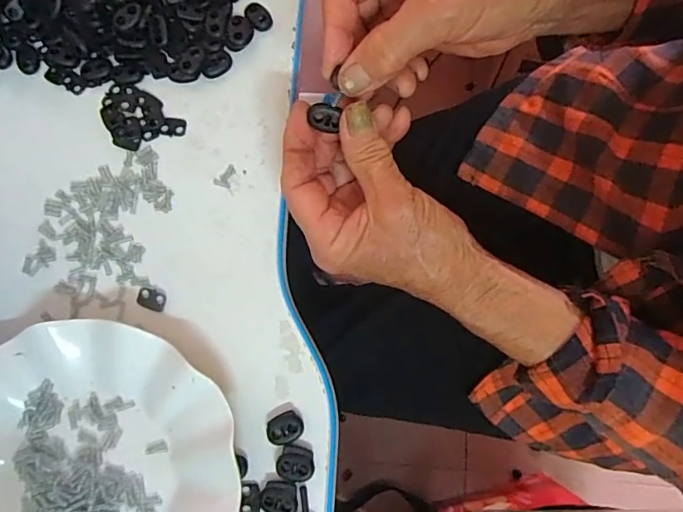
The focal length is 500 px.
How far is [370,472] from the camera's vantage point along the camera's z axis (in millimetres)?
907

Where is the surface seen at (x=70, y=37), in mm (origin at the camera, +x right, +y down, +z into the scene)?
(-182, -146, 334)

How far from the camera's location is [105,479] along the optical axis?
285 mm

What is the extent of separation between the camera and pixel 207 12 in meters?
0.329

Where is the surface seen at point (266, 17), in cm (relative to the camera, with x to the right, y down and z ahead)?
(-5.1, -16.3, 34.1)

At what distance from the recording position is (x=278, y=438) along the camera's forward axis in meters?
0.285

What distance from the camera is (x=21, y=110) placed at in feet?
1.115

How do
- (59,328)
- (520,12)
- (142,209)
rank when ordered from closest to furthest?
1. (520,12)
2. (59,328)
3. (142,209)

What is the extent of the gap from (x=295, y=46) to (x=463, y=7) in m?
0.145

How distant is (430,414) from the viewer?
17.01 inches

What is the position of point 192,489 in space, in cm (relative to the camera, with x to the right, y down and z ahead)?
(-8.3, 13.1, 27.8)

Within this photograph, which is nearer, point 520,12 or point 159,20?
point 520,12

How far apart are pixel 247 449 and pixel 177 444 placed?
1.56 inches

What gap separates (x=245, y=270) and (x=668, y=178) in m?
0.281

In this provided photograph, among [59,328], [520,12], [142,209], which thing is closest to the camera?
[520,12]

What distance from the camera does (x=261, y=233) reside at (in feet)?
1.028

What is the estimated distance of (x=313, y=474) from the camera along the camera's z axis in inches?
11.14

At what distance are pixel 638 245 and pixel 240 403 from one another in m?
0.280

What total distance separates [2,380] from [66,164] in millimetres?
140

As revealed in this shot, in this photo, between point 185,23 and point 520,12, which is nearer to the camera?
point 520,12

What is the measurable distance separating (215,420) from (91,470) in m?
0.082

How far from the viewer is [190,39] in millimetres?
335

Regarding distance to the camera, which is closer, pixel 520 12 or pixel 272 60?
pixel 520 12
